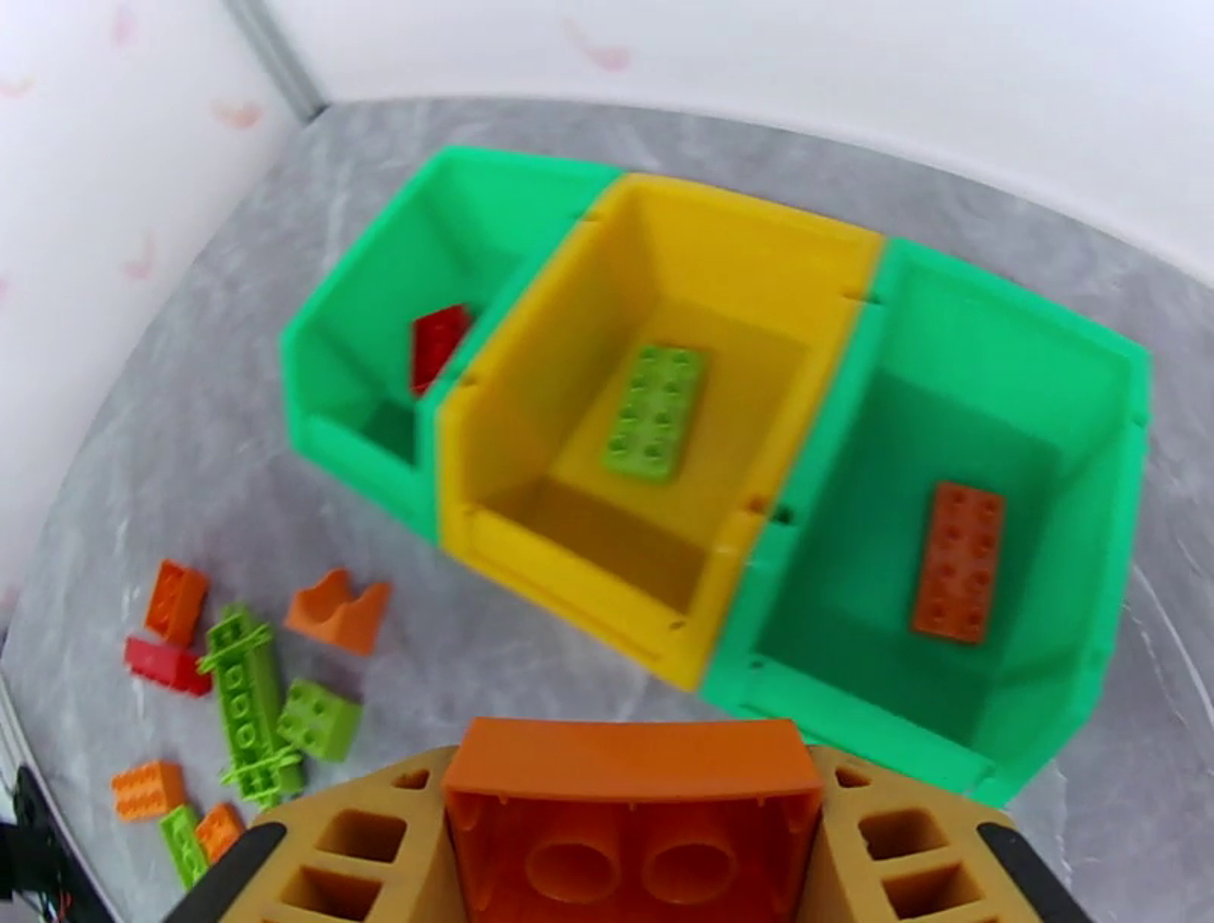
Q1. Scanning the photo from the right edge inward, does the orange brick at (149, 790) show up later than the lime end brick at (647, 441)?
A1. yes

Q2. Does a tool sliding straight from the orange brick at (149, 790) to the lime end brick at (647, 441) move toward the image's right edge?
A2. yes

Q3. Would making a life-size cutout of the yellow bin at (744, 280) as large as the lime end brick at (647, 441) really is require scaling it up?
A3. no

